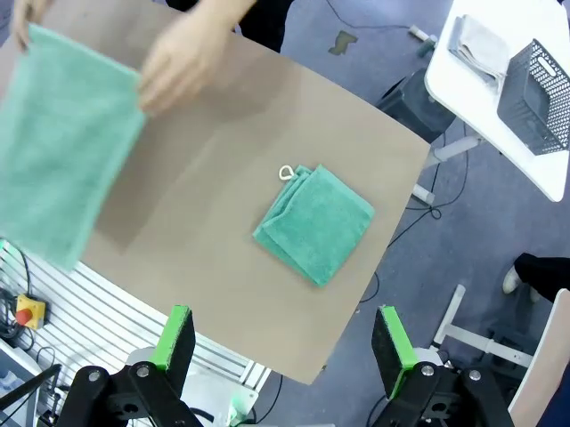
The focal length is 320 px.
If you had to point to where the cloth at (x=474, y=44) is, would you point left or right of centre?

Right

To drag the cloth at (x=474, y=44) toward the middle of the image, which side of it do you hold, right or left?

Left

